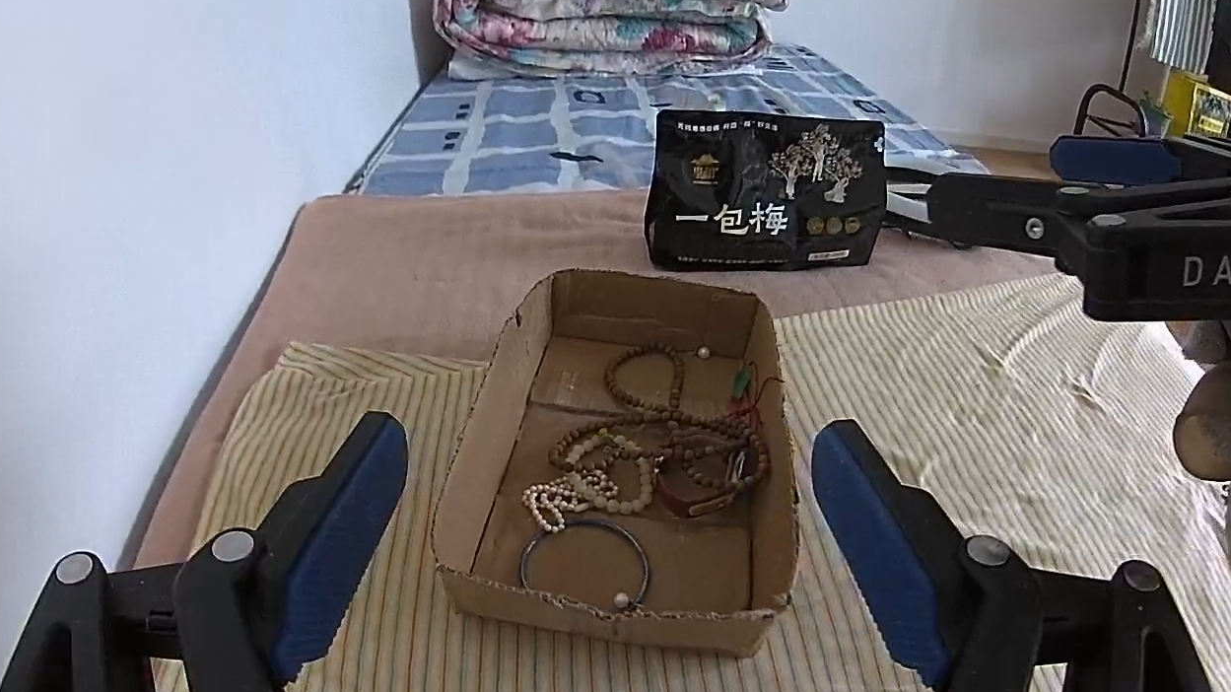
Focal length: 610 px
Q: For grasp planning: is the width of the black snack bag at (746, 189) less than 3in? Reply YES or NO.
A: NO
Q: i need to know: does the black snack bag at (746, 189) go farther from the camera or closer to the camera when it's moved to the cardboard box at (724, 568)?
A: Closer
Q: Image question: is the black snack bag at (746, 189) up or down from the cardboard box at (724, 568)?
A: Up
